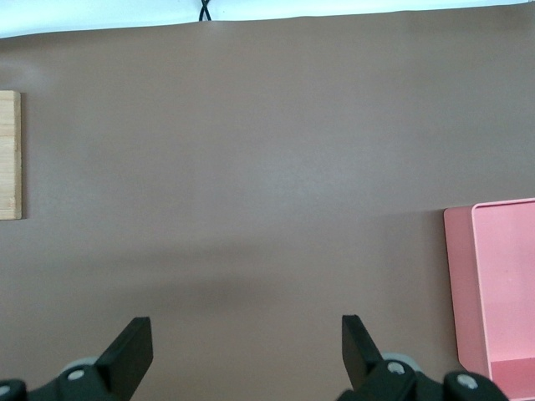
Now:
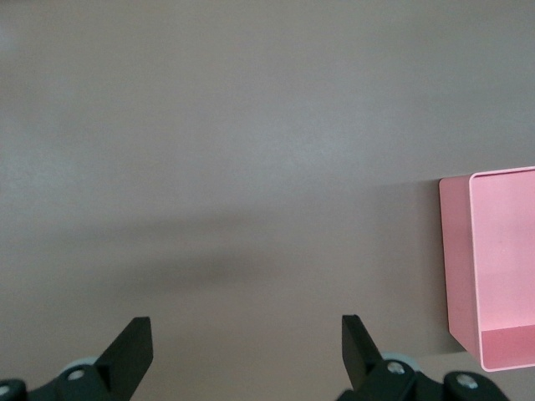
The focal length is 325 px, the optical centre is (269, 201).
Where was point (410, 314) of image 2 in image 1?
[418, 342]
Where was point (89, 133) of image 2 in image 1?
[115, 162]
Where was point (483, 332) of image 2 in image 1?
[493, 363]
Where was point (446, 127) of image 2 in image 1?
[449, 160]
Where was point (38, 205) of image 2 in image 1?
[64, 229]
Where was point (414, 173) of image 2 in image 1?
[419, 203]
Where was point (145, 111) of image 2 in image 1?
[168, 143]
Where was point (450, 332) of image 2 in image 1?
[459, 361]
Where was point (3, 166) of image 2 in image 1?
[35, 192]
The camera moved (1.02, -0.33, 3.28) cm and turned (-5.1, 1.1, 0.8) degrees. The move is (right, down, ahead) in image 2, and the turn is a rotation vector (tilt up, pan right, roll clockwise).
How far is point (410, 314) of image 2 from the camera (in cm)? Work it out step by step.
Match in image 1: (418, 342)
Lens distortion: small
With the camera's turn undone = (418, 342) rotated by (5.1, -1.1, -0.8) degrees = (407, 306)
Disparity in y = 306 - 314 = -8 px, too small to triangulate
Estimated depth ~ 60.5 cm
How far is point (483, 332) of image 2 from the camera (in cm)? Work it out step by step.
Match in image 1: (493, 363)
Lens distortion: small
With the camera's turn undone = (493, 363) rotated by (5.1, -1.1, -0.8) degrees = (478, 324)
Disparity in y = 324 - 332 = -8 px, too small to triangulate
Estimated depth ~ 60.4 cm
